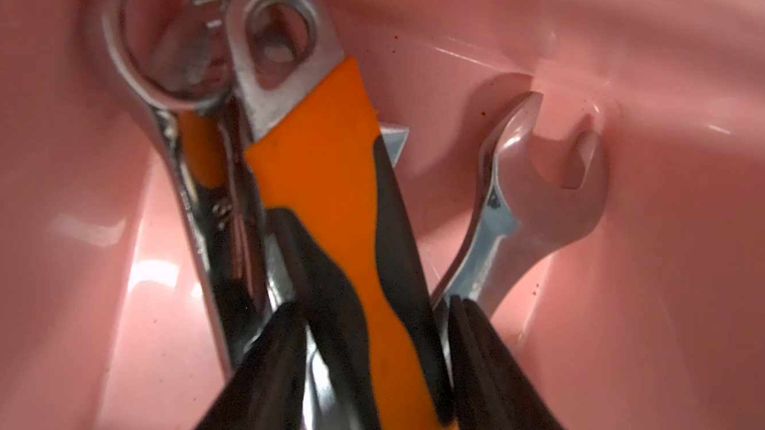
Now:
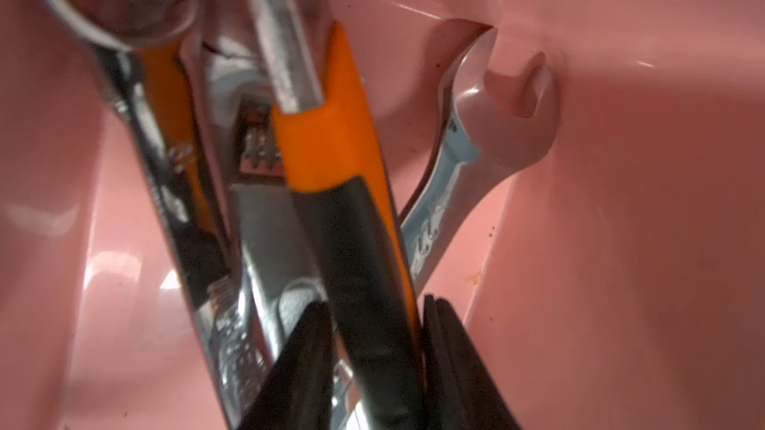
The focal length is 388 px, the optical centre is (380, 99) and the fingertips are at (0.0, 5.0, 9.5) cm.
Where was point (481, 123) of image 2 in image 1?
[522, 193]
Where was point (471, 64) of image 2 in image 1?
[515, 127]
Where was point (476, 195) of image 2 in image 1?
[516, 272]
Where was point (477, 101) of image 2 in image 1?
[518, 168]
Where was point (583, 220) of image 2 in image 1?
[638, 308]
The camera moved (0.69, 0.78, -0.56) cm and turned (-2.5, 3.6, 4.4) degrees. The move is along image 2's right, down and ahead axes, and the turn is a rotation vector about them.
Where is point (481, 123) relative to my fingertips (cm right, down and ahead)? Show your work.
In image 1: (522, 193)
Lens distortion: small, but non-square pixels can throw off triangulation
Depth by eye ≈ 12.2 cm
Right of the camera = (x − centre x) × depth ÷ focal length = (481 − 380) × 12.2 ÷ 388 = 3.2 cm
Down from the camera = (y − centre y) × depth ÷ focal length = (123 − 99) × 12.2 ÷ 388 = 0.8 cm
Offset = (right, down, depth) − fingertips = (3.2, 0.8, 12.2) − (0.0, 5.0, 9.5) = (3.2, -4.2, 2.7) cm
If I closed now, would that point be between the fingertips? no
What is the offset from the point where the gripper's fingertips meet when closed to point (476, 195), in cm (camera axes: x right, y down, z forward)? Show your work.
In image 1: (516, 272)
Lens distortion: small, but non-square pixels can throw off triangulation
Depth by eye ≈ 12.2 cm
Right of the camera ≈ 3.0 cm
Down from the camera ≈ 2.8 cm
Offset = (right, down, depth) − fingertips = (3.0, 2.8, 12.2) − (0.0, 5.0, 9.5) = (3.0, -2.2, 2.7) cm
If I closed now, would that point be between the fingertips? no
